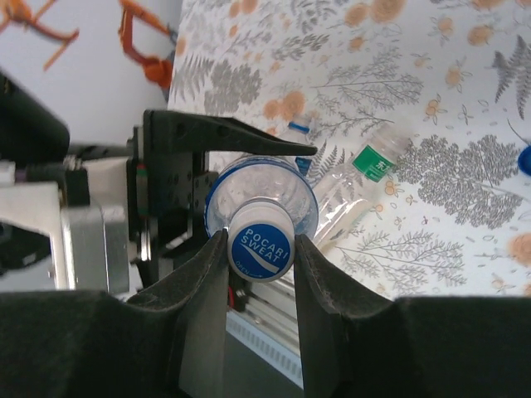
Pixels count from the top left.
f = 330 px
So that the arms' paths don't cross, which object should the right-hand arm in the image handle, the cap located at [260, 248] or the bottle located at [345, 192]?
The bottle
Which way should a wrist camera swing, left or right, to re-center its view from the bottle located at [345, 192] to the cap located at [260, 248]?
Left
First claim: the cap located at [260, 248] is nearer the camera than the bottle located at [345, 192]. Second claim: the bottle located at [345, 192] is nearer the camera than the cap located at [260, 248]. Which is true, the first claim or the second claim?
The first claim
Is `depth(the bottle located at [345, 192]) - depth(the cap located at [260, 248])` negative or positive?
Positive
